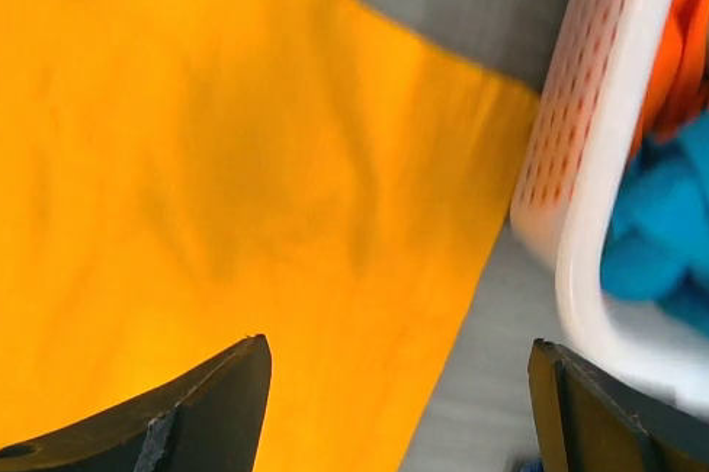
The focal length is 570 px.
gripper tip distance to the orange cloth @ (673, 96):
13.7 cm
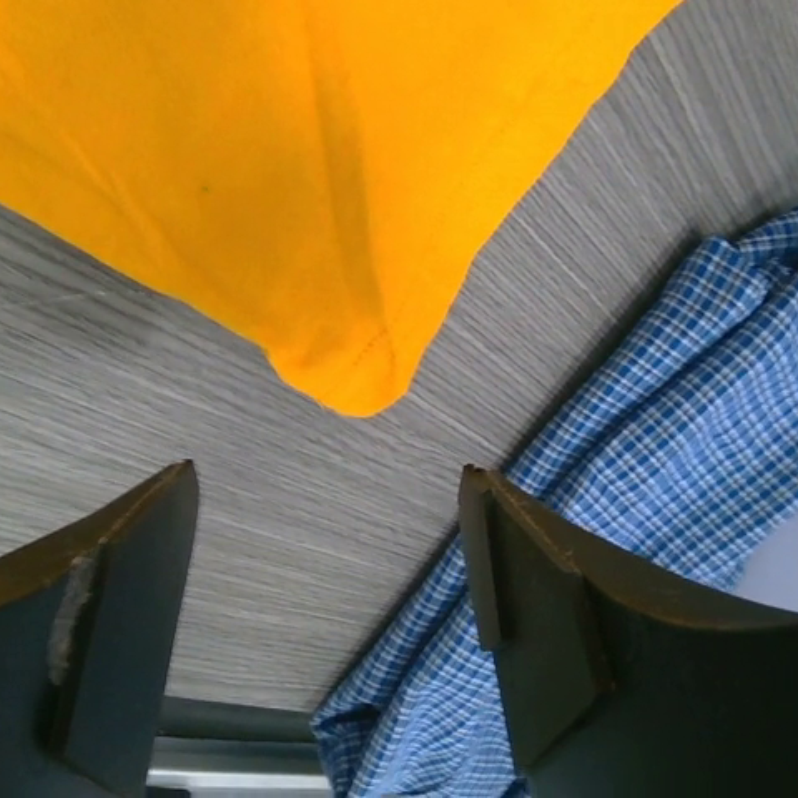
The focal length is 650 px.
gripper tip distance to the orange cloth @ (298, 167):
8.1 cm
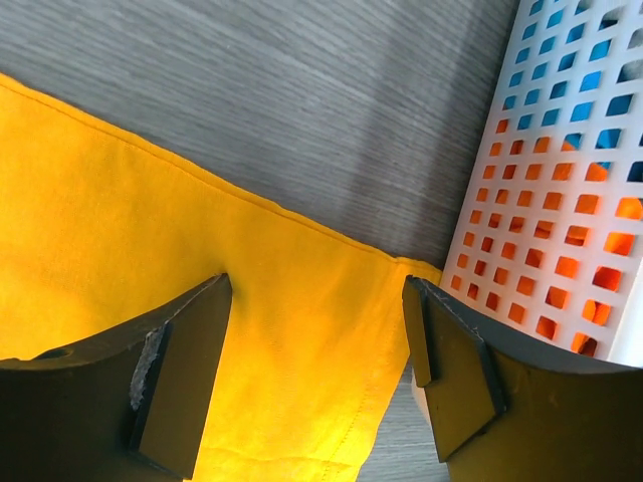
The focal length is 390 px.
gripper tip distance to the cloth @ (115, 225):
7.3 cm
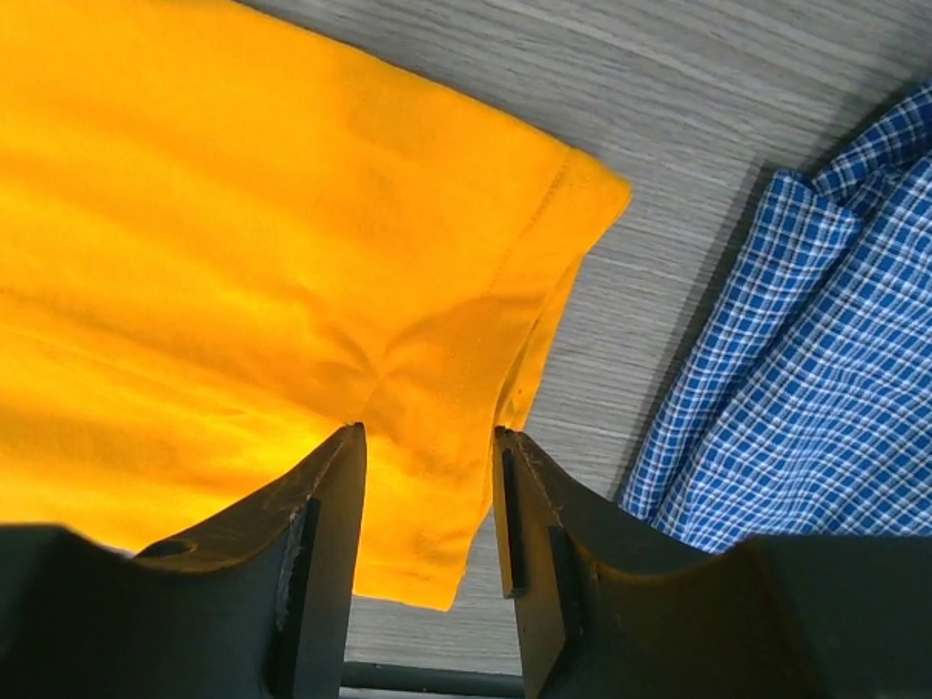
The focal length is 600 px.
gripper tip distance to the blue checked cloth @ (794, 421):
13.8 cm
